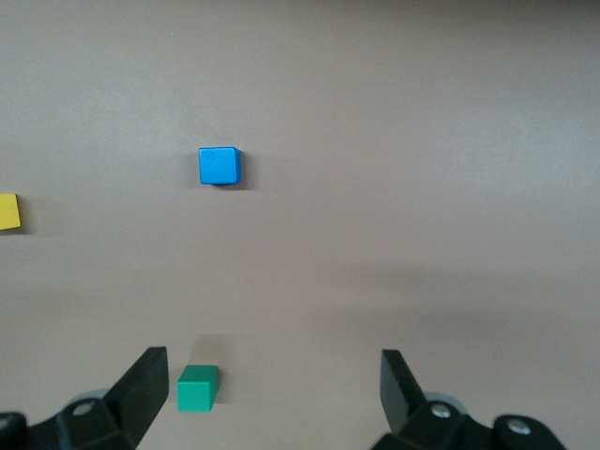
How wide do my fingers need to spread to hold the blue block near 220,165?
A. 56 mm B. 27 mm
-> A
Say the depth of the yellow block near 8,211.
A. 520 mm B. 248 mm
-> A
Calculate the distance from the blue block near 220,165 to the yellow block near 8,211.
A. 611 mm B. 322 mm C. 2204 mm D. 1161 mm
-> B
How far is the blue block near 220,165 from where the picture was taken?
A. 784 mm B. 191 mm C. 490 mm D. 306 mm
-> C
